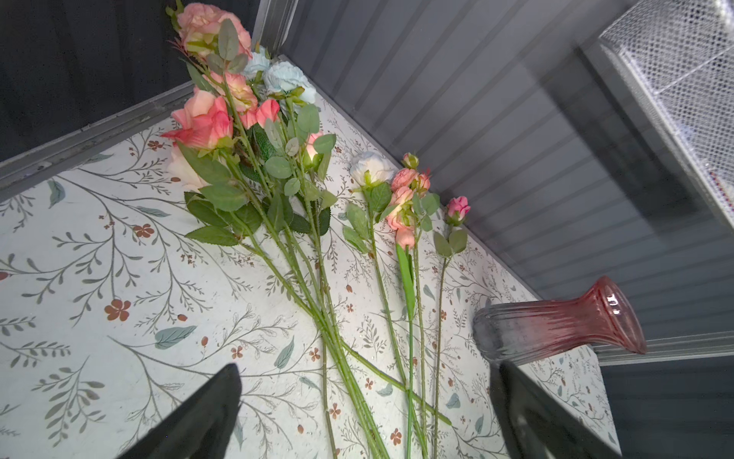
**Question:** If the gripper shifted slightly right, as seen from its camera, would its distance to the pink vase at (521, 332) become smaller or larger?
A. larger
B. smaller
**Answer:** B

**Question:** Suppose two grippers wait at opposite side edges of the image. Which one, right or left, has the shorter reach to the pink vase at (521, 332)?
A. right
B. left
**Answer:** A

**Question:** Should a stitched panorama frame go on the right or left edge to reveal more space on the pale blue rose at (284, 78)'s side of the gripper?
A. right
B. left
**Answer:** B

